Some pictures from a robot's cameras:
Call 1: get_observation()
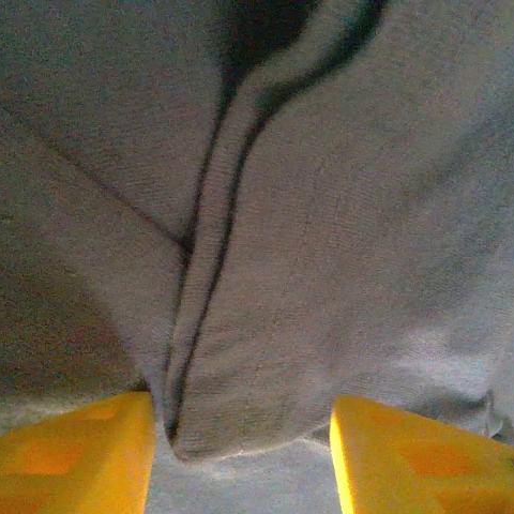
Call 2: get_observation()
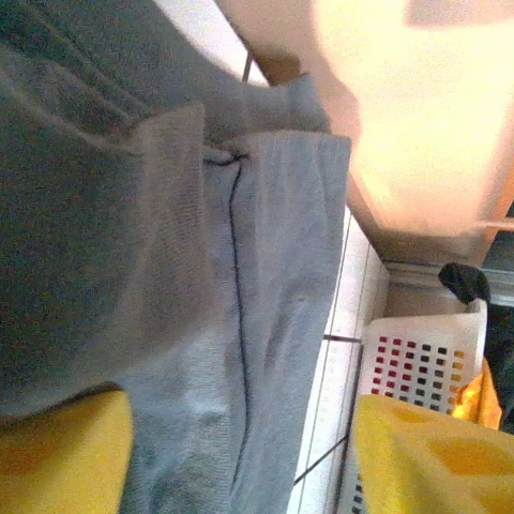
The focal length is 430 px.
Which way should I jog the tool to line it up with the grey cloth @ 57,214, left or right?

left

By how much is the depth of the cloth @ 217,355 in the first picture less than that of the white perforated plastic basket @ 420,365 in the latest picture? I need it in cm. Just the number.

29.7

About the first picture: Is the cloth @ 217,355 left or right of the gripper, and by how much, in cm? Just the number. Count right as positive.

-0.5

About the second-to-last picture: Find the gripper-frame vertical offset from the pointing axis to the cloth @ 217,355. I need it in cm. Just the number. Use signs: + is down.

-1.0

